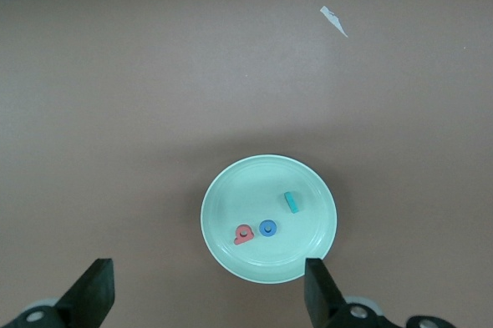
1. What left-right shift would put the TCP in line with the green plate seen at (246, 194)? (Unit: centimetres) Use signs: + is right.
+3.3
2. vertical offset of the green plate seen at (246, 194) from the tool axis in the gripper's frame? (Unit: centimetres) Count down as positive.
+4.4
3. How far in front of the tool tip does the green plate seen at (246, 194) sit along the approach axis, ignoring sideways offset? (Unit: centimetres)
32.4
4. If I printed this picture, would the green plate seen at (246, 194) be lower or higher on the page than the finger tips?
higher
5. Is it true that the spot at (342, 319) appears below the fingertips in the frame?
yes
